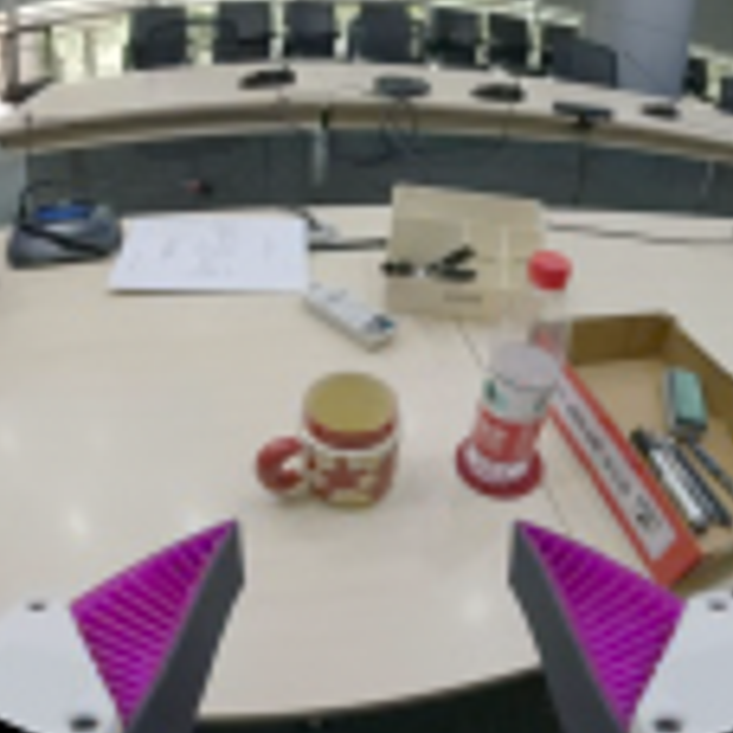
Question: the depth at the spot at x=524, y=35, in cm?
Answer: 482.4 cm

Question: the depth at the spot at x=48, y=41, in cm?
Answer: 372.8 cm

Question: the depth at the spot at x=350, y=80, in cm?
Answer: 215.8 cm

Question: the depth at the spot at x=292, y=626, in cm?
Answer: 40.0 cm

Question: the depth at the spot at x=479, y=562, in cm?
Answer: 45.4 cm

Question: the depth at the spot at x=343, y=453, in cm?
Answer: 45.0 cm

